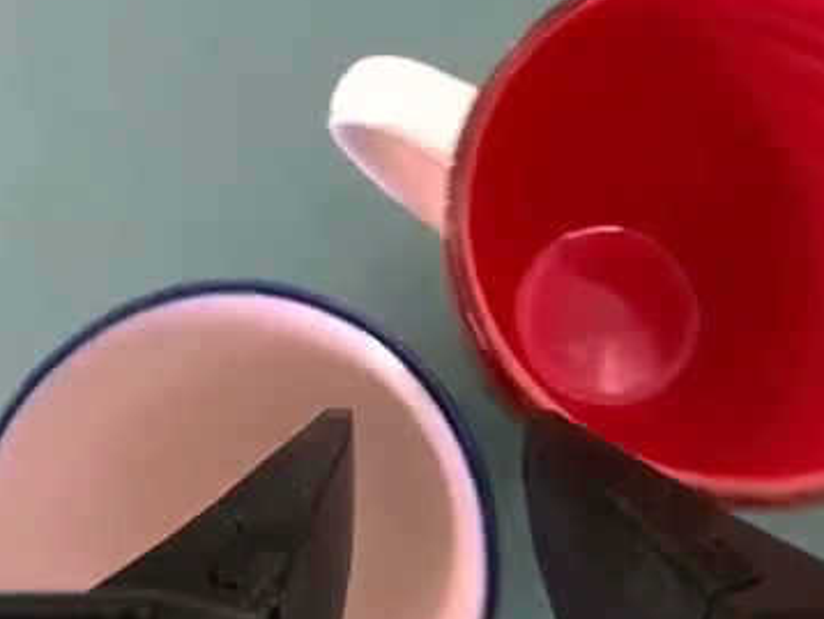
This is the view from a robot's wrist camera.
Does the ray from the fingers go within 0.02 m of the white handle?
no

What is the depth value of the white mug seen at (x=185, y=385) (m)?
0.120 m

The red mug seen at (x=730, y=146): lateral and vertical shift needed to align the TCP (m)?
right: 0.067 m, up: 0.034 m

Where does the white mug seen at (x=185, y=385) sit, left or right, with respect to the gripper?
left

What is the projected distance from the fingertips to the red mug seen at (x=730, y=146) along the approach direction (m)?
0.066 m

